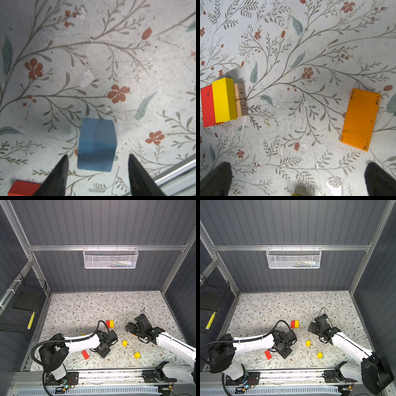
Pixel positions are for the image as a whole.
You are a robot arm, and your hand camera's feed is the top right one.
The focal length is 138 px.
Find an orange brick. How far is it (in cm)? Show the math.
Position in the image: (360, 119)
Endpoints: (353, 146), (367, 91)
Span in pixels = sqrt((367 - 353)^2 + (146 - 91)^2) = 57 px
Real span ≈ 5.7 cm
Distance = focal length * real span / span in pixels = 138 * 5.7 / 57 = 13.8 cm
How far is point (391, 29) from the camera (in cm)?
15.1
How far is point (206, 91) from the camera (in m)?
0.220
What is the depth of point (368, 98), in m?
0.143
